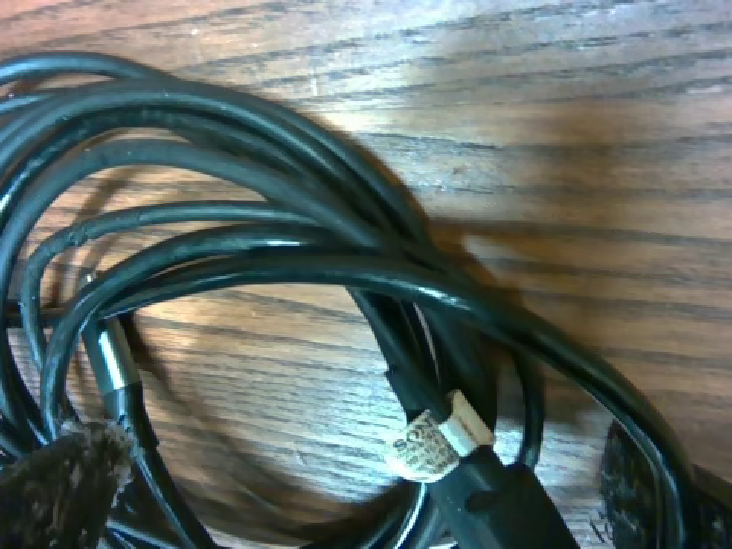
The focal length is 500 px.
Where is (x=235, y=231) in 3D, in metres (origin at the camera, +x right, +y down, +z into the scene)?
(-0.025, -0.008, 0.095)

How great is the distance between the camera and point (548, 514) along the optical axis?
78 mm

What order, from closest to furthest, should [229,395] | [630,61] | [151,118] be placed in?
[630,61] → [151,118] → [229,395]

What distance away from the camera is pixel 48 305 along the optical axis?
0.126m

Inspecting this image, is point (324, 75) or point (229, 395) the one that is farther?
point (229, 395)

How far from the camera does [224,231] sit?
9.6 cm

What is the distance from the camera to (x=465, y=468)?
0.081 meters

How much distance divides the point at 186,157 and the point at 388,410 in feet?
0.221

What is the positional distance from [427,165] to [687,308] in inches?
2.06

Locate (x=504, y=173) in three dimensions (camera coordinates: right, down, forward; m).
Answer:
(0.025, -0.018, 0.088)

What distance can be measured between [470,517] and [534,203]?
54mm

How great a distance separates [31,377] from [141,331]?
4.1cm

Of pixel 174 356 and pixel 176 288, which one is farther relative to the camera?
pixel 174 356

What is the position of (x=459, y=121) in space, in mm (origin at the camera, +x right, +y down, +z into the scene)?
(17, -27, 87)

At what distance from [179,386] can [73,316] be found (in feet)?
0.097

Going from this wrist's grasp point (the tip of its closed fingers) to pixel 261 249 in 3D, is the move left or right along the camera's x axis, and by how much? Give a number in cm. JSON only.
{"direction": "left", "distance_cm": 2.0}

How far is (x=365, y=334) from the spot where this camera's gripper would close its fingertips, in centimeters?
2.4

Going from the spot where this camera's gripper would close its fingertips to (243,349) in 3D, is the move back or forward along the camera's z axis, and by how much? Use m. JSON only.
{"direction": "forward", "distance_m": 0.019}

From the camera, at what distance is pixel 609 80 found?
80 mm

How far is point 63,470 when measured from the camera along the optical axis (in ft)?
0.249

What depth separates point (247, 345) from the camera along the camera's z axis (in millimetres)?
113

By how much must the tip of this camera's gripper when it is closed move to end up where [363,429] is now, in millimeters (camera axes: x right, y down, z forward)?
(-1, 0, 17)

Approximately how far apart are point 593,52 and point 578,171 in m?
0.019

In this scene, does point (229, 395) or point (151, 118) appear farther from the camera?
point (229, 395)

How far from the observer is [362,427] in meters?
0.112

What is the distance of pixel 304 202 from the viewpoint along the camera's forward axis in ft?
0.299

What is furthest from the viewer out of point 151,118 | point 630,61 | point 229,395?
point 229,395
